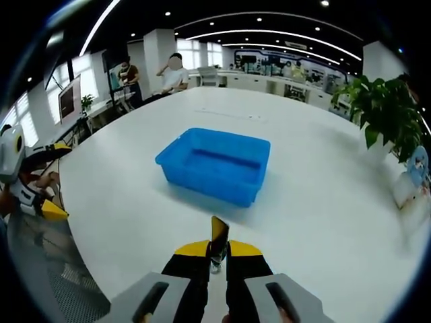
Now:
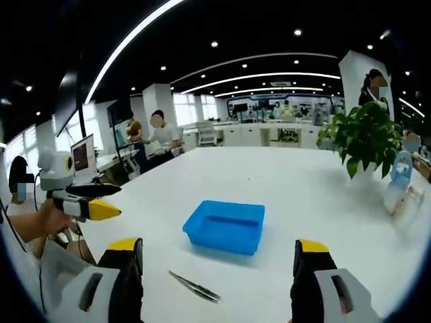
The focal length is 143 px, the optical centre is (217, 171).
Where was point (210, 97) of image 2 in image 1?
[217, 46]
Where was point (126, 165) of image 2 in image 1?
[121, 109]
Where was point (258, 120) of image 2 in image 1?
[266, 74]
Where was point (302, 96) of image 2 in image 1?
[316, 63]
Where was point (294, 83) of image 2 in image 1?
[310, 48]
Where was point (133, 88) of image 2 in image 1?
[132, 34]
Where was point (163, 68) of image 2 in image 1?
[167, 13]
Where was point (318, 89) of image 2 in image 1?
[334, 61]
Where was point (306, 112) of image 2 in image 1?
[318, 79]
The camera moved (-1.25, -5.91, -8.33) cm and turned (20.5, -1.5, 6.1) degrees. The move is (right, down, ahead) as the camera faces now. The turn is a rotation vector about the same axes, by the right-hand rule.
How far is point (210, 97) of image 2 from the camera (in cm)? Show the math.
In image 1: (217, 46)
Lens distortion: too large to triangulate
Depth by eye ≈ 518.9 cm
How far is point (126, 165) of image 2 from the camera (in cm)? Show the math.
In image 1: (121, 109)
Lens distortion: too large to triangulate
Depth by eye ≈ 203.7 cm
